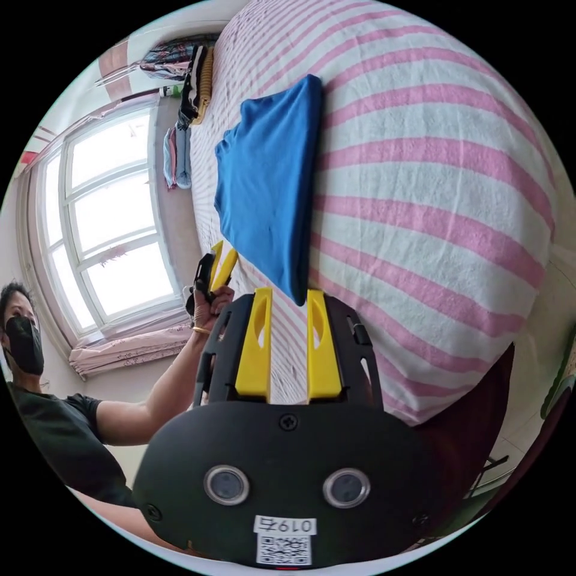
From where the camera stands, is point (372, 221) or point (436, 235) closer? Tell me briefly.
Point (436, 235).
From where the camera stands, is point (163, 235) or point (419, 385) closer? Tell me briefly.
Point (419, 385).
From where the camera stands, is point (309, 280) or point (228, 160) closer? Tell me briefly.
Point (309, 280).
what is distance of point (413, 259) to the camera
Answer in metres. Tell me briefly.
Somewhere near 0.086 m.
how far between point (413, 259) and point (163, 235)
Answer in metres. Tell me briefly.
About 2.311 m, straight-line.
